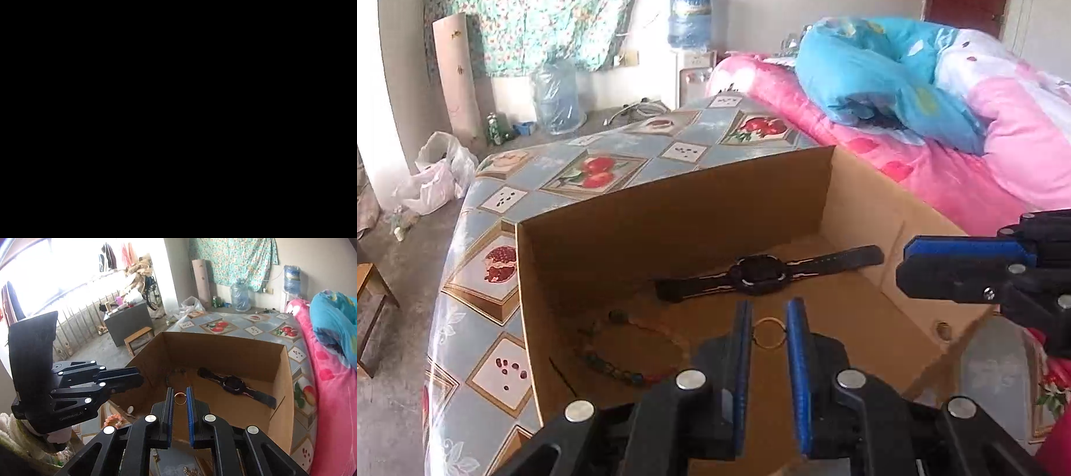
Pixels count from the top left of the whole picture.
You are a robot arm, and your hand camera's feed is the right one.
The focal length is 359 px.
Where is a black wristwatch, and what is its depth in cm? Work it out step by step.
Position in the image: (764, 274)
Edges: (654, 286), (881, 261)
Apparent size = √((881 − 654)² + (286 − 261)²) = 228 px
Physical size ≈ 21.5 cm
Distance from the camera = focal length × physical size ÷ apparent size = 359 × 21.5 ÷ 228 = 33.9 cm
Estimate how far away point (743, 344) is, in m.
0.096
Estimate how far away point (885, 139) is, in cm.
57.0
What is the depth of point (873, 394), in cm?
7.2
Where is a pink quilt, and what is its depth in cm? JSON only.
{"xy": [1025, 137], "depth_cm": 43.4}
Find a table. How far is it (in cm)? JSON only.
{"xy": [473, 341], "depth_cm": 23.6}
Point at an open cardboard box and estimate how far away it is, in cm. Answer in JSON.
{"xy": [670, 213], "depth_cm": 28.4}
